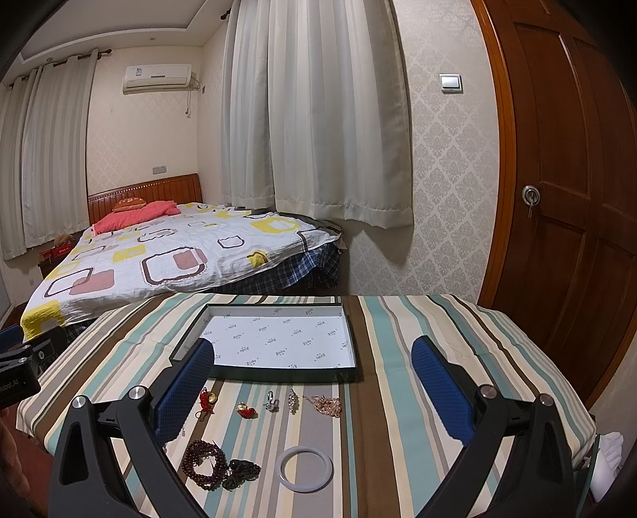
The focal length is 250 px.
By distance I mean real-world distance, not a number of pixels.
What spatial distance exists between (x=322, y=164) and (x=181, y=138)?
7.598 feet

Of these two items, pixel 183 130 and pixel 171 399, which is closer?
pixel 171 399

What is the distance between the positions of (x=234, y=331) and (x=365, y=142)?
2.701 ft

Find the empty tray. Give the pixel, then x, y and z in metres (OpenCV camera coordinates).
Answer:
[351,375], at (0.067, 0.167, 0.370)

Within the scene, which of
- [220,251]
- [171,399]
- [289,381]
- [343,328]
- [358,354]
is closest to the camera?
[171,399]

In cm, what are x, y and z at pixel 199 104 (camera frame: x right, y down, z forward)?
(-133.6, -203.0, 218.2)

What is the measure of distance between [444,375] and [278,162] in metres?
1.45

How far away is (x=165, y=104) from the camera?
1957 mm

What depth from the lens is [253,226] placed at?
1218mm

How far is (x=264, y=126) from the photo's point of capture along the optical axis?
1.31 meters

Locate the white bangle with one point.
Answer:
(305,469)

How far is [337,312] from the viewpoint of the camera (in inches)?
22.14

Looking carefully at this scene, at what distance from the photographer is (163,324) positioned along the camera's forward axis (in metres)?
0.52

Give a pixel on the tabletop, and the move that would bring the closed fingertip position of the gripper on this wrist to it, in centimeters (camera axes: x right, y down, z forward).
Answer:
[399,419], offset (12.9, 17.8, 16.6)

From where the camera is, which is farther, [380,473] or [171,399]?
[380,473]

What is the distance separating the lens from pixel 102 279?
647mm

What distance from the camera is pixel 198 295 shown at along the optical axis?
2.299 ft

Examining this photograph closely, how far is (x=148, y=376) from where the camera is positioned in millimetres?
361

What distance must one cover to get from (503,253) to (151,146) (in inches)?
125.03

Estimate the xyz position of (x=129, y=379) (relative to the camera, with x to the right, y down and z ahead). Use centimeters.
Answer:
(-35.3, 20.6, 34.3)
